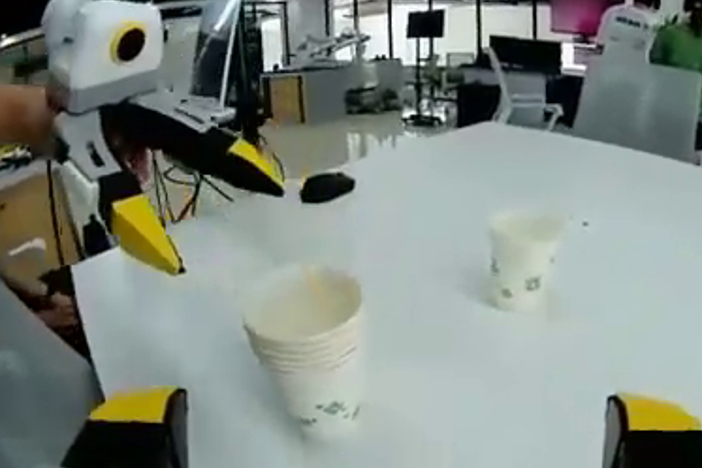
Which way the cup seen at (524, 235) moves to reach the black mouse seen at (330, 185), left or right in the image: left.
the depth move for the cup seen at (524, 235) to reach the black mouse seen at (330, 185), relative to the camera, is farther
